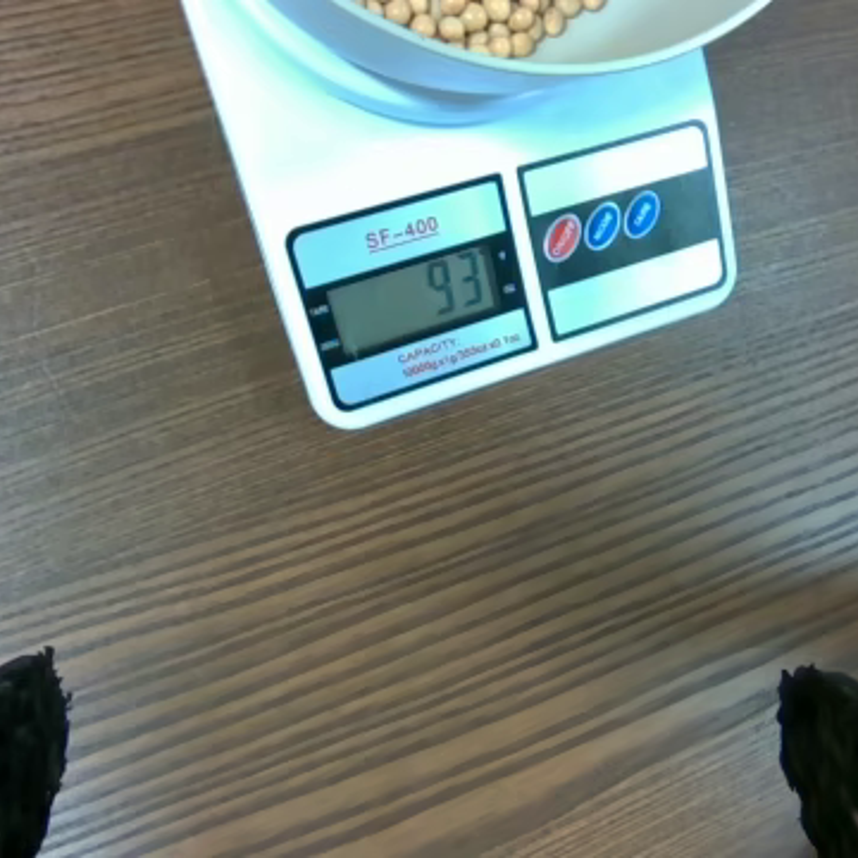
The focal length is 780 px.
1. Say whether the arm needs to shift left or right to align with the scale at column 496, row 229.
Right.
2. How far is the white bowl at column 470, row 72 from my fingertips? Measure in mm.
About 120 mm.
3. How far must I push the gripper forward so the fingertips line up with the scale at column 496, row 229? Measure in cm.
About 16.7 cm.
